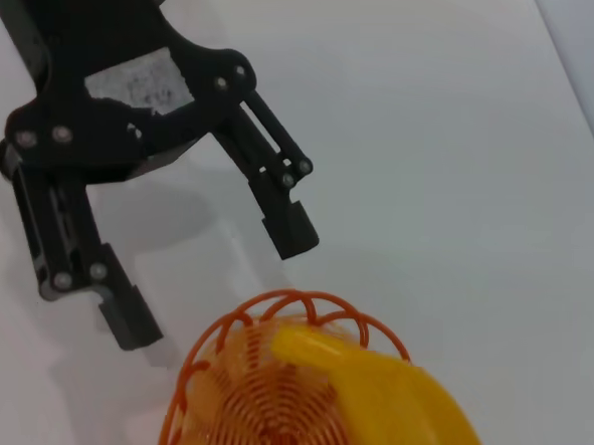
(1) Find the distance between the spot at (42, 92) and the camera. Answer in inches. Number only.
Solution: 6.9
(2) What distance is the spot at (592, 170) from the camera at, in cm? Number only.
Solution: 45.7
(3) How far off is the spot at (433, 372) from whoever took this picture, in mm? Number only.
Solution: 316
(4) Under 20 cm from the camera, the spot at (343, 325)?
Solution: No
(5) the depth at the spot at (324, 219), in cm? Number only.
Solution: 34.0
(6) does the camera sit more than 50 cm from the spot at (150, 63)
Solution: No
